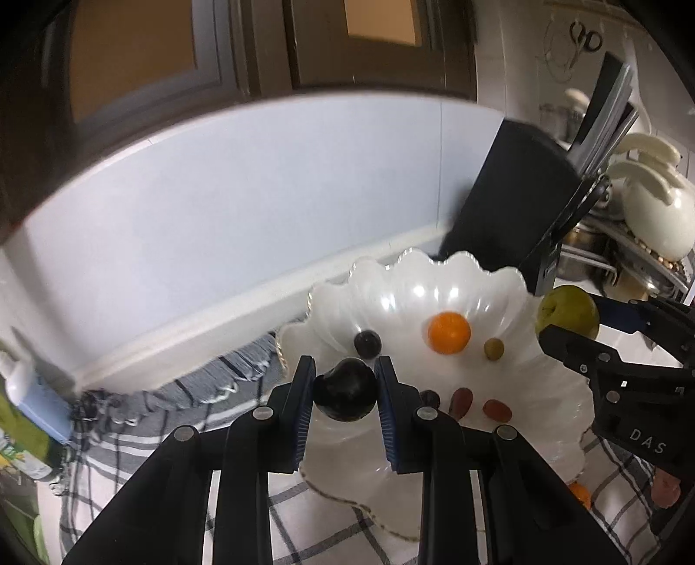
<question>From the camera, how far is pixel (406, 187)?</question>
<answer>32.6 cm</answer>
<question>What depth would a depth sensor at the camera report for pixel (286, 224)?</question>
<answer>27.3 cm</answer>
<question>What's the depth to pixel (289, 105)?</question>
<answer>20.1 cm</answer>
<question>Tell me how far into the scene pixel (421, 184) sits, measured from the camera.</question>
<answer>33.4 cm</answer>
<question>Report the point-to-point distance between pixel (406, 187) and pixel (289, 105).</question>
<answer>18.6 cm</answer>
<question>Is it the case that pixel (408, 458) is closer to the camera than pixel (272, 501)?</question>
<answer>yes</answer>
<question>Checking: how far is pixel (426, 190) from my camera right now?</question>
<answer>34.4 cm</answer>
